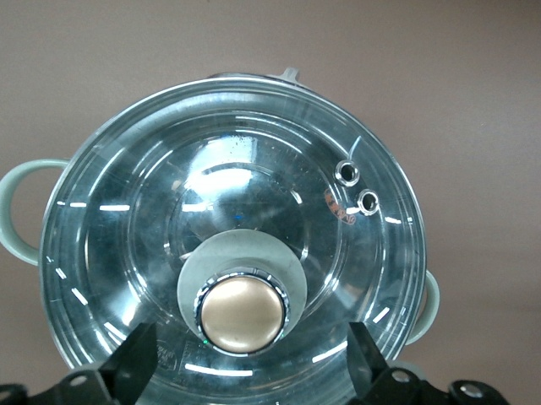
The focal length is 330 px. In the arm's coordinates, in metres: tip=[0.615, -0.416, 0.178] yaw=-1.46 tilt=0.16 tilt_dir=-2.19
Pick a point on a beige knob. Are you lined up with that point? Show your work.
Beige knob: pixel (243, 315)
Where the gripper would land: (252, 329)
Error right in the picture ≈ -0.004 m
Error up in the picture ≈ 0.015 m
Picture right, in the arm's axes = (cos(yaw), sin(yaw)) = (cos(-1.46), sin(-1.46)) = (0.111, -0.994)
Picture up, in the arm's axes = (-sin(yaw), cos(yaw)) = (0.994, 0.111)
Move = error right · picture right + error up · picture up = -0.004 · (0.111, -0.994) + 0.015 · (0.994, 0.111) = (0.014, 0.006) m
Goal = tip + move = (0.615, -0.416) + (0.014, 0.006) = (0.629, -0.410) m
Length of the move = √(0.014² + 0.006²) = 0.015 m
Lined up (within 0.02 m)? 0.015 < 0.02, so yes
